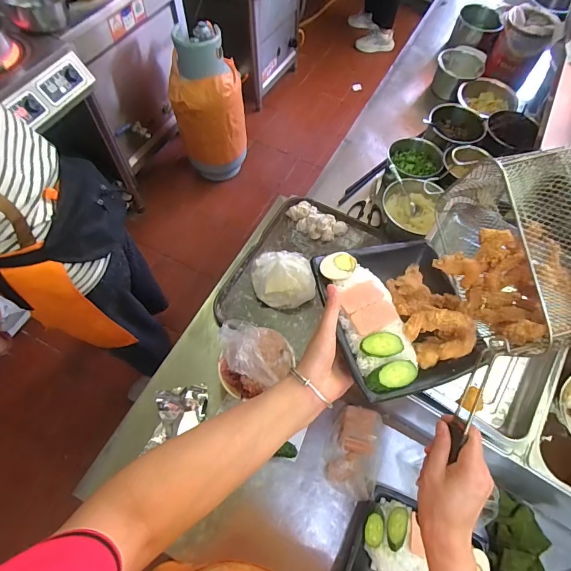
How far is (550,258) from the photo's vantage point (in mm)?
368

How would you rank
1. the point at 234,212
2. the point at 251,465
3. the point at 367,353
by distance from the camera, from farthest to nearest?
the point at 234,212, the point at 367,353, the point at 251,465

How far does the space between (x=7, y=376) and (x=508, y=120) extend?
1.810 m

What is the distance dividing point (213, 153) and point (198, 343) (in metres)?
1.235

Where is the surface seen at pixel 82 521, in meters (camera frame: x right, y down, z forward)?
(-0.174, 0.204, 0.325)

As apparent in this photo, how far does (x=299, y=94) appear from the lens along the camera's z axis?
7.535 ft

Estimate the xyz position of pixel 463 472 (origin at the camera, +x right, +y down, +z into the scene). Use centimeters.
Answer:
(19.5, 20.4, 39.6)

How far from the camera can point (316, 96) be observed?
2.292 metres

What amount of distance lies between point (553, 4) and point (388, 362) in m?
1.546

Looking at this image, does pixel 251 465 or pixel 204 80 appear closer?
pixel 251 465

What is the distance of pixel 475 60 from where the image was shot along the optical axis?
45.43 inches

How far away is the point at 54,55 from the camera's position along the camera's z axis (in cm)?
131.0

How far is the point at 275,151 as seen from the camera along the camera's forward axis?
2.130 m

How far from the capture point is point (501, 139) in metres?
0.999

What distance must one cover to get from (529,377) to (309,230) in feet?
1.811

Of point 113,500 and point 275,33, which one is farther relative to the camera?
point 275,33

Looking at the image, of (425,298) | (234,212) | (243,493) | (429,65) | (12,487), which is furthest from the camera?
(234,212)

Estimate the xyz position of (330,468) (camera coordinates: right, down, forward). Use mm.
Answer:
(84, 333, 670)

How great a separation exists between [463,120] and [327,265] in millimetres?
832

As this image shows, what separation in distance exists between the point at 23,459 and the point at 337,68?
8.408ft

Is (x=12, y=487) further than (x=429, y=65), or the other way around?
(x=12, y=487)

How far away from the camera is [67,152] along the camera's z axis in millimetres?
1380

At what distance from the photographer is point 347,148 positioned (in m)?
1.094
